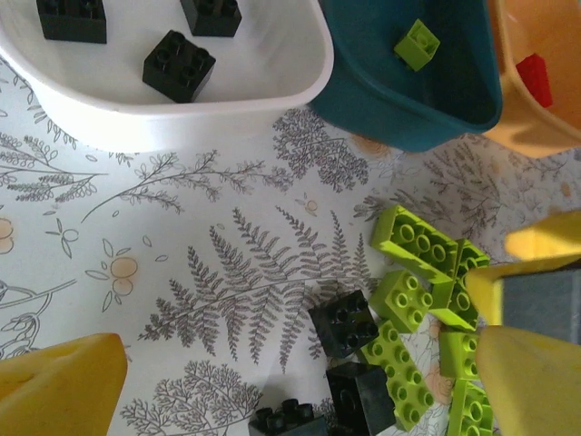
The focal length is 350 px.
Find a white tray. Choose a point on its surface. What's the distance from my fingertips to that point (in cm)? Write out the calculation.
Where the fingertips would meet: pixel (300, 348), depth ≈ 9.4 cm
White tray: pixel (275, 67), depth ≈ 24.9 cm
Ahead = object depth - fingertip depth = 24.9 - 9.4 = 15.5 cm
Right of the fingertips ≈ -1.5 cm
Down from the fingertips ≈ -14.1 cm
Straight-line distance = √(ahead² + right² + down²) = √(15.5² + (-1.5)² + (-14.1)²) = 21.0 cm
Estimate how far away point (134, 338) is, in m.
0.178
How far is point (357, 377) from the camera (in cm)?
19.3
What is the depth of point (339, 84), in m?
0.228
